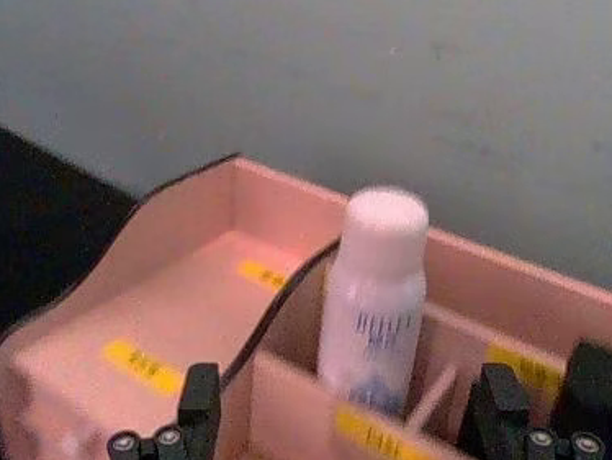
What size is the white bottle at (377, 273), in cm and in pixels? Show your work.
Physical size: about 9.6 cm
Edges: (358, 401), (390, 189)
Size in pixels = sqrt((390 - 358)^2 + (401 - 189)^2) = 214 px
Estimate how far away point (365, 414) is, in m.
0.277
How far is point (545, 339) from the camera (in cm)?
34.2
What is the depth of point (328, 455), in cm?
29.7
